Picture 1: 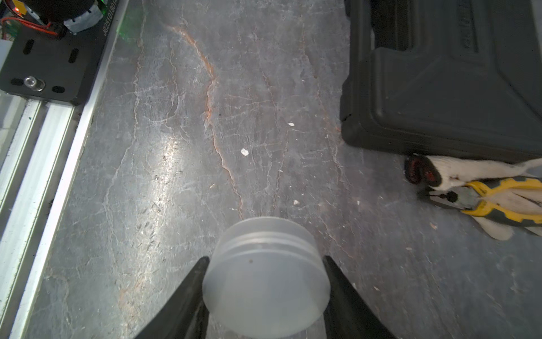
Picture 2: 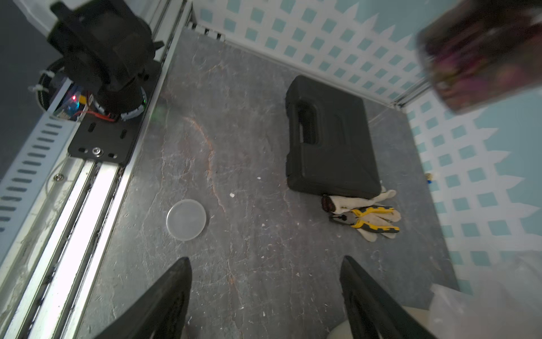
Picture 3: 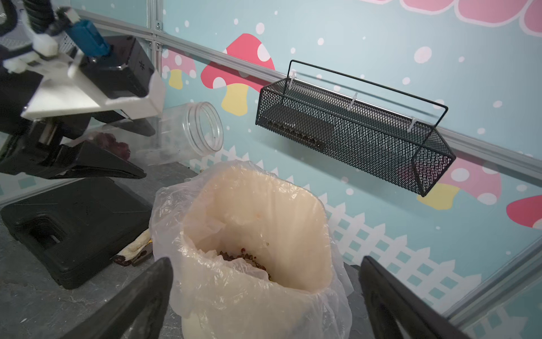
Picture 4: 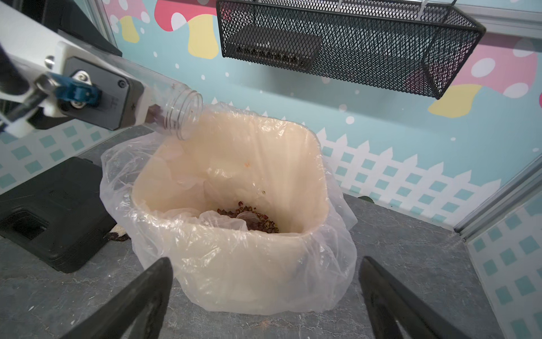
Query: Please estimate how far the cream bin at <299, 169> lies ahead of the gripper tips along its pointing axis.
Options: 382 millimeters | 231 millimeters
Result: 231 millimeters
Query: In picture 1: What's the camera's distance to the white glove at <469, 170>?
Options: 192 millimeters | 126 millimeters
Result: 192 millimeters
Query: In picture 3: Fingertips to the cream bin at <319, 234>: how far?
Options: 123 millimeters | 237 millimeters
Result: 237 millimeters
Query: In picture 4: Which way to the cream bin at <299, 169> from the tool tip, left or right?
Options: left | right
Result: right
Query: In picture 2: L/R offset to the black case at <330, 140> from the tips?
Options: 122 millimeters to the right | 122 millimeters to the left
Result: 122 millimeters to the right
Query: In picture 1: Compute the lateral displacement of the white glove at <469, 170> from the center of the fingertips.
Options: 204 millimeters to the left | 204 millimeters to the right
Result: 204 millimeters to the right
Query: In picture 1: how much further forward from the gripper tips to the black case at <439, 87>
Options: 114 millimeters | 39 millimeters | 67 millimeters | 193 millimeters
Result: 114 millimeters
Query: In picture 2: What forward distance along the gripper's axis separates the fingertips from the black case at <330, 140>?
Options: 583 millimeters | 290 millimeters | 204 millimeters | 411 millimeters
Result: 290 millimeters
